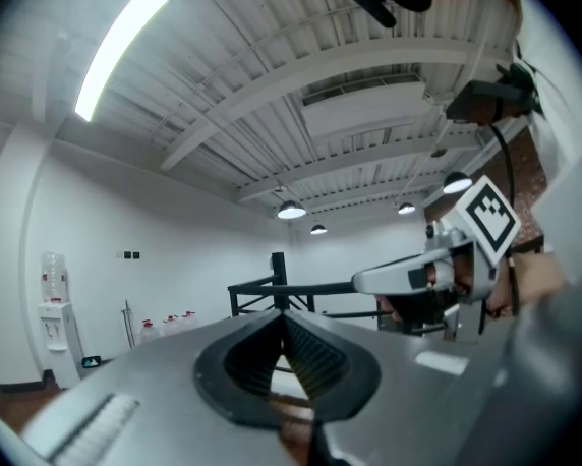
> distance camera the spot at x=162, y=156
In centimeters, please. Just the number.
167.0
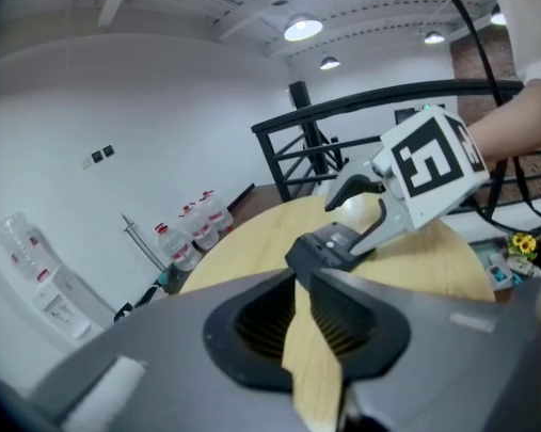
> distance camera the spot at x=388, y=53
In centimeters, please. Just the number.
242.6
